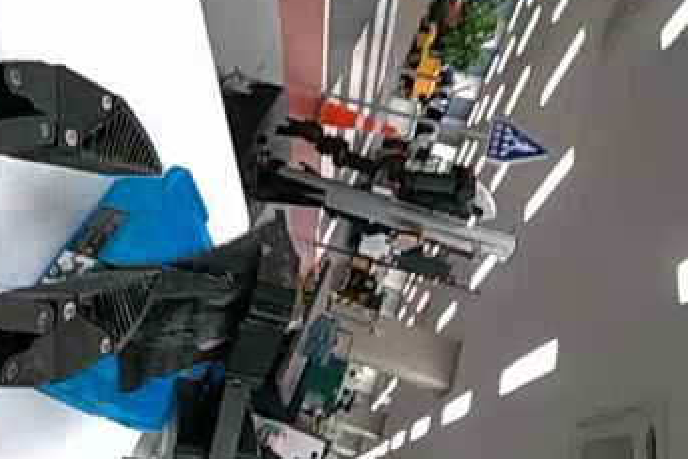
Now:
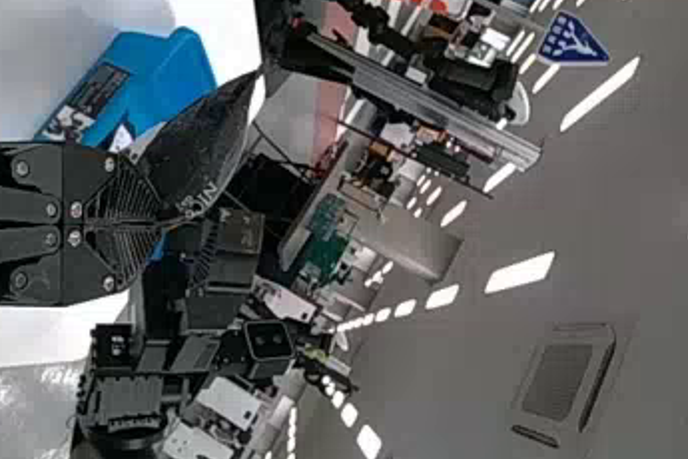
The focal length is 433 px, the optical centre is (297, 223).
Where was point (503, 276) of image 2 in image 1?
[513, 374]
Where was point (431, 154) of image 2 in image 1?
[411, 261]
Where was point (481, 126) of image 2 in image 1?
[454, 226]
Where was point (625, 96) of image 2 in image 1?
[573, 182]
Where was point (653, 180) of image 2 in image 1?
[626, 252]
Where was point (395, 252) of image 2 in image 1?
[397, 367]
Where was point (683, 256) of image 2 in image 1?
[683, 321]
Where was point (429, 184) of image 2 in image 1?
[415, 291]
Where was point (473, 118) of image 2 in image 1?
[445, 220]
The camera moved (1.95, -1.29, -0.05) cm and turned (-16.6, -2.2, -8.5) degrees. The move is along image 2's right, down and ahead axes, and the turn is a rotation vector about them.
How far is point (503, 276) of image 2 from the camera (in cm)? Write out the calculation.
In image 1: (513, 374)
Lens distortion: small
With the camera's turn undone = (513, 374) rotated by (16.6, 2.2, 8.5) degrees = (505, 274)
Disparity in x = 505 − 503 = 2 px, too small to triangulate
Depth ≈ 469.4 cm
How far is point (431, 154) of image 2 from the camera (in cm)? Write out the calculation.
In image 1: (411, 261)
Lens distortion: small
With the camera's turn undone = (411, 261) rotated by (16.6, 2.2, 8.5) degrees = (433, 153)
Disparity in x = 433 − 431 = 2 px, too small to triangulate
Depth ≈ 585.7 cm
